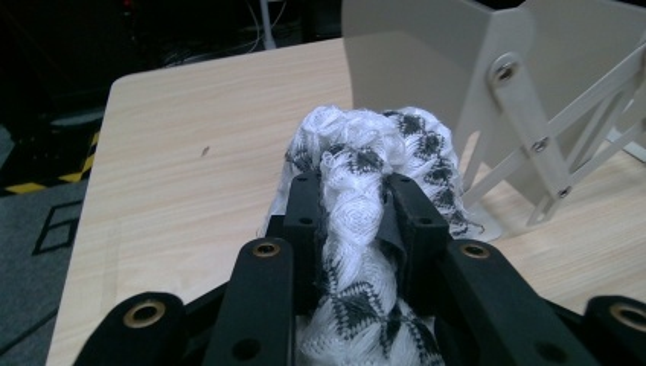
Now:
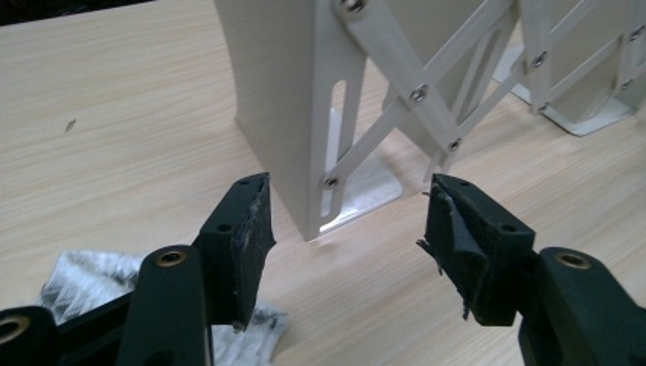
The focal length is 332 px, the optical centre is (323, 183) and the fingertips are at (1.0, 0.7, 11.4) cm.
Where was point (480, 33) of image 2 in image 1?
[605, 94]
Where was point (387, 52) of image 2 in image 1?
[521, 110]
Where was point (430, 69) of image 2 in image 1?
[554, 124]
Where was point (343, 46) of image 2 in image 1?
[486, 105]
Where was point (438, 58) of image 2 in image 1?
[562, 115]
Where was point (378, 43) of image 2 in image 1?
[515, 103]
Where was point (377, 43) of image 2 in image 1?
[514, 103]
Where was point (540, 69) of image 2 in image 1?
out of view
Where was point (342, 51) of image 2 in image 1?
[484, 109]
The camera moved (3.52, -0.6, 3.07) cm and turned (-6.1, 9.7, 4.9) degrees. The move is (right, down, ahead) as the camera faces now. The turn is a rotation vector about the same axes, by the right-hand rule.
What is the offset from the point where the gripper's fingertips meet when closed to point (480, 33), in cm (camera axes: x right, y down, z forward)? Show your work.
Match in image 1: (605, 94)
Lens distortion: small
With the camera's turn undone = (605, 94) rotated by (6.1, -9.7, -4.9) degrees = (519, 48)
Disparity in x = 519 - 480 = 39 px
Pixels from centre = 519 - 323 = 196 px
Depth = (focal length * move right - pixels from centre * move ahead) / disparity = (332 * 3.52 - 196 * 3.07) / 39 = (1168.64 - 601.72) / 39 = 566.92 / 39 = 14.5 cm
Right of the camera = (x - centre x) * depth / focal length = (480 - 323) * 14.5 / 332 = 6.9 cm
Down from the camera = (y - centre y) * depth / focal length = (33 - 183) * 14.5 / 332 = -6.6 cm
Offset = (right, down, depth) - fingertips = (6.9, -6.6, 14.5) - (1.0, 0.7, 11.4) = (5.9, -7.3, 3.1) cm
Between the fingers? no
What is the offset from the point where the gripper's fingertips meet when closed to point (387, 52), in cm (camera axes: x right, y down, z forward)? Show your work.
Match in image 1: (521, 110)
Lens distortion: small
With the camera's turn undone = (521, 110) rotated by (6.1, -9.7, -4.9) degrees = (448, 66)
Disparity in x = 448 - 387 = 61 px
Pixels from centre = 448 - 323 = 125 px
Depth = (focal length * move right - pixels from centre * move ahead) / disparity = (332 * 3.52 - 125 * 3.07) / 61 = (1168.64 - 383.75) / 61 = 784.89 / 61 = 12.9 cm
Right of the camera = (x - centre x) * depth / focal length = (387 - 323) * 12.9 / 332 = 2.5 cm
Down from the camera = (y - centre y) * depth / focal length = (52 - 183) * 12.9 / 332 = -5.1 cm
Offset = (right, down, depth) - fingertips = (2.5, -5.1, 12.9) - (1.0, 0.7, 11.4) = (1.5, -5.8, 1.5) cm
Between the fingers? no
